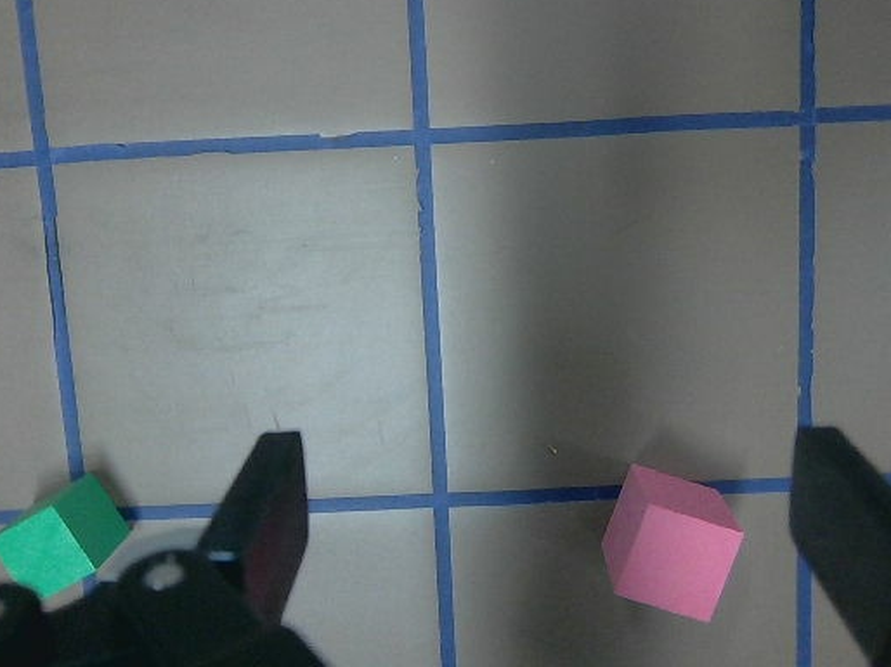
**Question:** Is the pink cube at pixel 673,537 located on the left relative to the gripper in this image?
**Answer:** no

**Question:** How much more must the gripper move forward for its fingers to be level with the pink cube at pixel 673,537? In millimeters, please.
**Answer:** 279 mm

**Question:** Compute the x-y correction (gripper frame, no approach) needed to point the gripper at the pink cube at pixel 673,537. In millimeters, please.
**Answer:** right by 89 mm; down by 190 mm

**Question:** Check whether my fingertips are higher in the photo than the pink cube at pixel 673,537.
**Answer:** yes

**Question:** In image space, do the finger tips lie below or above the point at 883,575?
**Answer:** above

